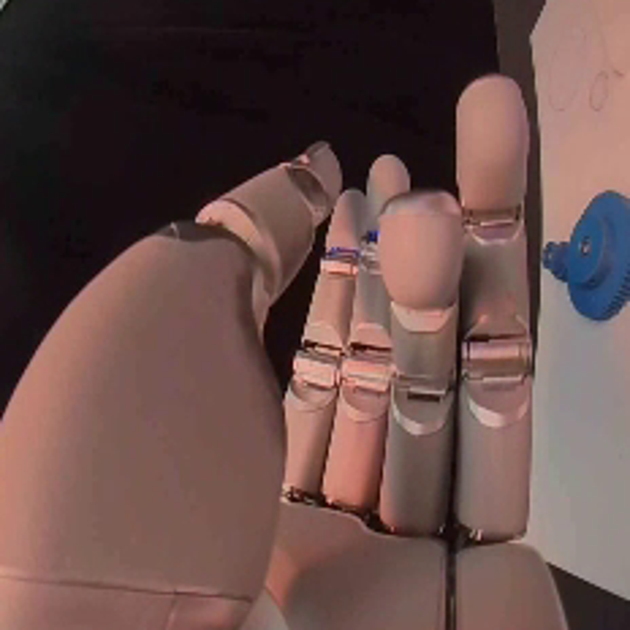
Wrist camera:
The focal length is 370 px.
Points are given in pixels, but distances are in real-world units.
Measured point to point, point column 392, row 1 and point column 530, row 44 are 61.9 cm apart.
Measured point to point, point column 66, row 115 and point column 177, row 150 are 35.9 cm apart.
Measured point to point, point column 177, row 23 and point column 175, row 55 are 10.5 cm apart.
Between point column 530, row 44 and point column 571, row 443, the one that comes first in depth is point column 571, row 443.
